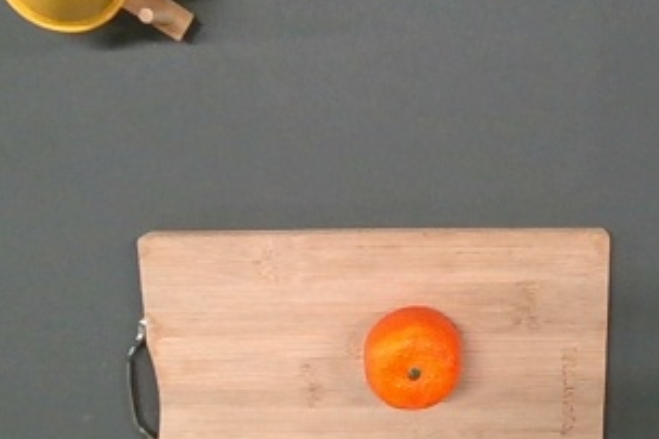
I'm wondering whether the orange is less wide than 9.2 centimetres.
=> Yes.
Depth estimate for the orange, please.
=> Approximately 54.1 centimetres.
